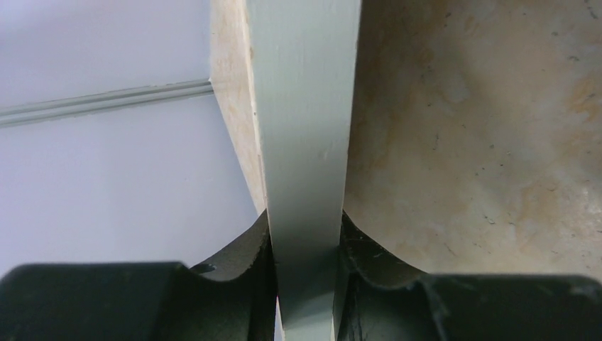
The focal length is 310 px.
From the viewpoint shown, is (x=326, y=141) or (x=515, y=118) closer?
(x=326, y=141)

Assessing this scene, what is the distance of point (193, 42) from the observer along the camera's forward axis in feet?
2.21

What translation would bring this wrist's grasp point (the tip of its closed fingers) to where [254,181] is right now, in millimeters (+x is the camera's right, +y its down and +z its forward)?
(-103, 3, 462)

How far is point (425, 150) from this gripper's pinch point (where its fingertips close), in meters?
0.09

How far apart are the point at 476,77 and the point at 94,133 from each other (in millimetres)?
784

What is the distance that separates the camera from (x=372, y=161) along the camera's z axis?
24.2cm

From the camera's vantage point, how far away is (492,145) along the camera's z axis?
0.489ft

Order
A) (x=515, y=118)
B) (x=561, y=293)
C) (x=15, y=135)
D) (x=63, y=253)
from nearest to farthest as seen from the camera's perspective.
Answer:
1. (x=561, y=293)
2. (x=515, y=118)
3. (x=63, y=253)
4. (x=15, y=135)

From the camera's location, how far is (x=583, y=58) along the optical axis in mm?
110

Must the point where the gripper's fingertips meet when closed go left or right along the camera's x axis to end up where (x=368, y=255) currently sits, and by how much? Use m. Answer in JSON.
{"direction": "right", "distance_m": 0.017}

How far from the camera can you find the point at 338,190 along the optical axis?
86 mm

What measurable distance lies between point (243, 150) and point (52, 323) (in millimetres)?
607

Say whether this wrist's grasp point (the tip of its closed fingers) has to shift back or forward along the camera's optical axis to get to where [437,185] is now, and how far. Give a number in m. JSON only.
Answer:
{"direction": "forward", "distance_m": 0.039}

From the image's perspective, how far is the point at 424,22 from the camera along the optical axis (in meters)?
0.17

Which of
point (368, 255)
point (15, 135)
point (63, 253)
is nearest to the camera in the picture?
point (368, 255)

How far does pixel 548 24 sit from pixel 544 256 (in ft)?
0.33

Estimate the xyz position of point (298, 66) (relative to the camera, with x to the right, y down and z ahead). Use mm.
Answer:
(-2, -22, 64)

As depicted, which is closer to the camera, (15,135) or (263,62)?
(263,62)

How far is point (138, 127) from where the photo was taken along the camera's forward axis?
2.379ft

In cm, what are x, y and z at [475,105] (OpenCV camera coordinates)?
(8.4, -3.2, 15.2)

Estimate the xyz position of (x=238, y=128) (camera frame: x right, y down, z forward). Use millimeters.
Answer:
(-138, -84, 623)

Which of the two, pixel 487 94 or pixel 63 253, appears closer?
pixel 487 94

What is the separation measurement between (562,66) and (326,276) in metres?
0.12

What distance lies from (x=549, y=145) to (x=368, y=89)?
12.1 cm

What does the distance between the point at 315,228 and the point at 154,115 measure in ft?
2.53

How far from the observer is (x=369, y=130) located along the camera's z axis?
234mm

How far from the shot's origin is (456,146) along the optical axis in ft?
0.55
